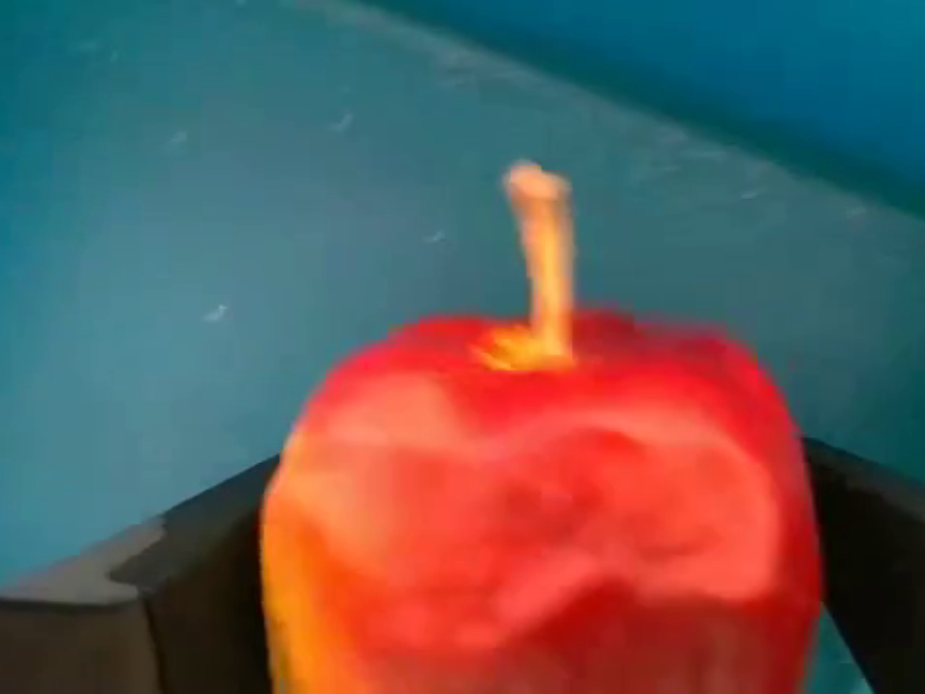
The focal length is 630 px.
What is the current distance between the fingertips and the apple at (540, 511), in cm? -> 4.4 centimetres
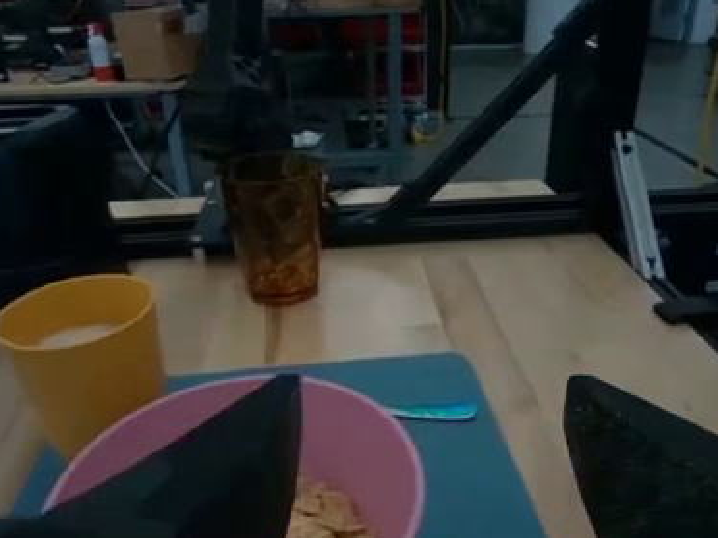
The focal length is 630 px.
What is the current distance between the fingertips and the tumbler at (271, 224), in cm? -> 42.9 centimetres
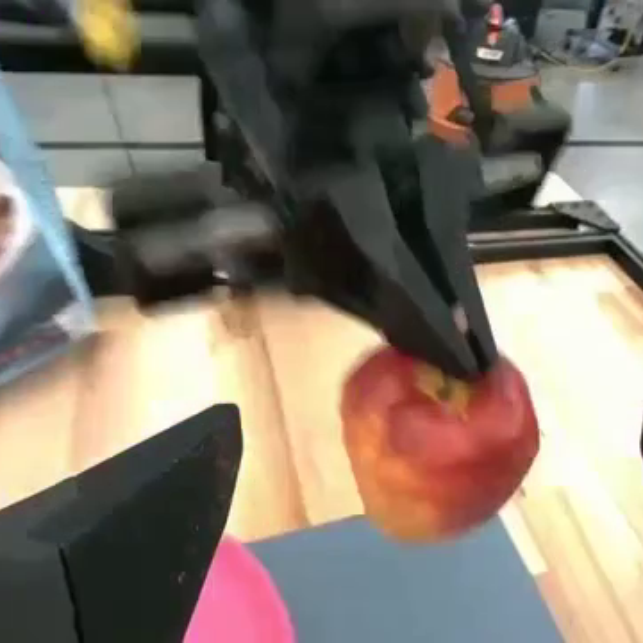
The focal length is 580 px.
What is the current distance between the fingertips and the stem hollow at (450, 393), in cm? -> 7.4 centimetres
